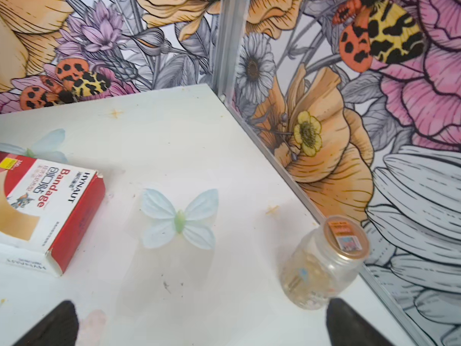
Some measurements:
The bottle lies ahead of the gripper tips, along the gripper axis, by 3.7 inches.
With respect to the gripper tips, the lateral displacement of the bottle is 4.0 inches to the right.
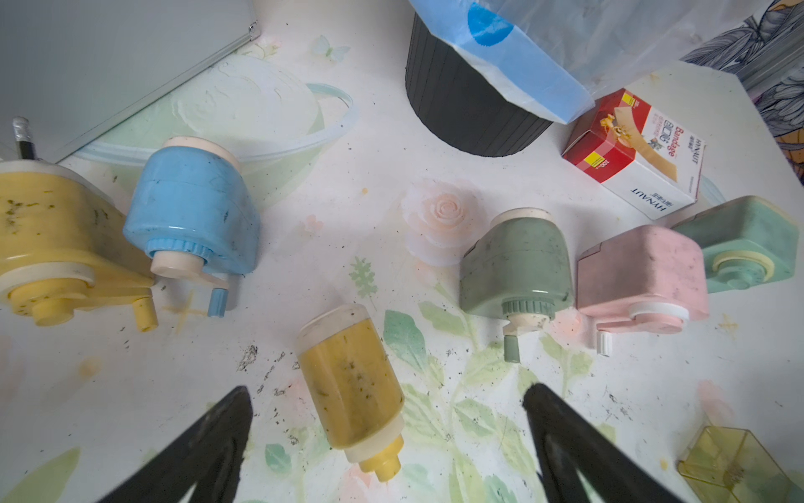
The yellow sharpener @ (71, 264) lies ahead of the gripper tips, along the gripper axis, by 2.7 inches.
With respect to the gripper tips, the lateral displacement of the yellow sharpener @ (71, 264) is 6.9 inches to the left.
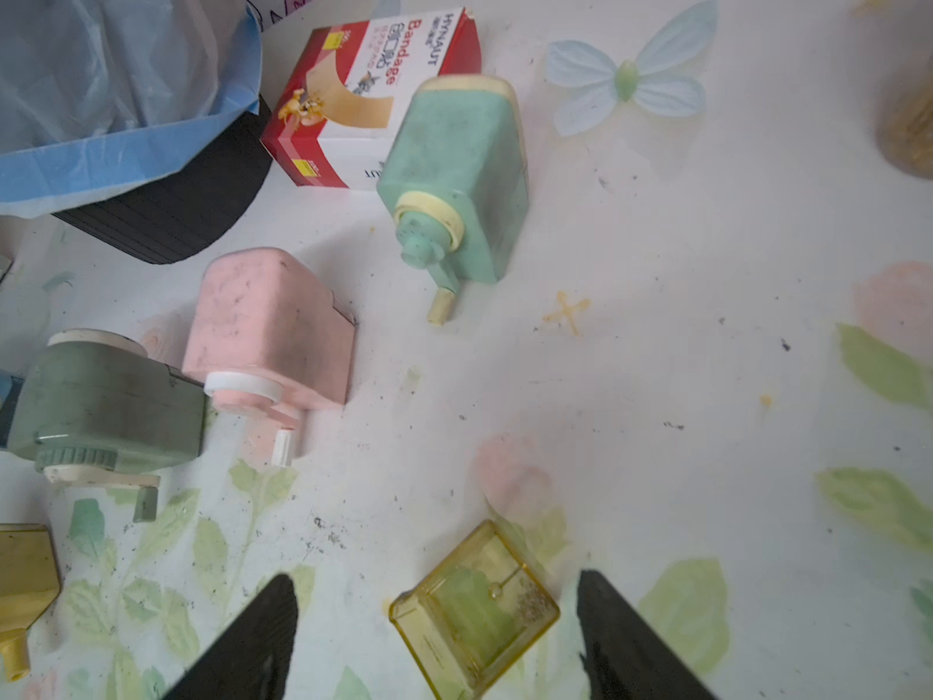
The pink sharpener lies ahead of the gripper tips, along the gripper axis, by 4.1 inches.
With respect to the gripper tips, the lateral displacement of the pink sharpener is 3.0 inches to the left.
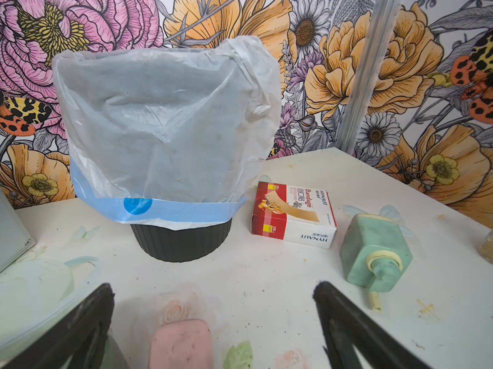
The bandage box @ (292, 212) lies ahead of the gripper tips, along the gripper axis, by 9.3 inches.
With respect to the gripper tips, the lateral displacement of the green sharpener is 7.7 inches to the right.
